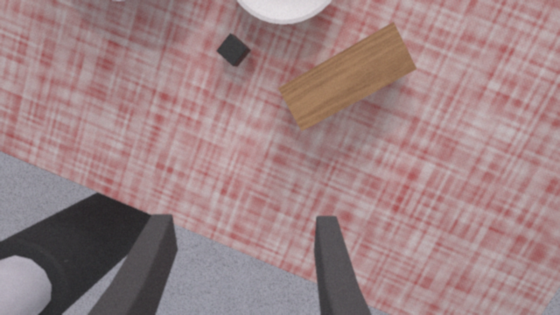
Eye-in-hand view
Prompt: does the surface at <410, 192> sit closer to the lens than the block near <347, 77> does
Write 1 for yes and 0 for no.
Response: 0

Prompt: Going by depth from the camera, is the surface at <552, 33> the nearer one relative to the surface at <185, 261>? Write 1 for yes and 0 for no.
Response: 1

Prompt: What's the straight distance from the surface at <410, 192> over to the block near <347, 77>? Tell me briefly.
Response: distance from the surface at <410, 192> to the block near <347, 77> is roughly 11.5 cm

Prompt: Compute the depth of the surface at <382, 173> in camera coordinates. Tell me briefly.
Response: The estimated depth of the surface at <382, 173> from the camera is 31.4 cm.

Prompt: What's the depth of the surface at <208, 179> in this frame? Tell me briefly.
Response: The surface at <208, 179> sits 33.3 cm from the camera.

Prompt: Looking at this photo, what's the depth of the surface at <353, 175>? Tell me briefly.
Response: The depth of the surface at <353, 175> is 31.7 cm.

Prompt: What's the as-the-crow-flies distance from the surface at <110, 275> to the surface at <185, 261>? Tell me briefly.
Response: The real-world distance between the surface at <110, 275> and the surface at <185, 261> is approximately 25.2 cm.

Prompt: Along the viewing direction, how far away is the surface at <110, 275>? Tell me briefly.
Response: Relative to the camera, the surface at <110, 275> sits at a depth of 118.3 cm.

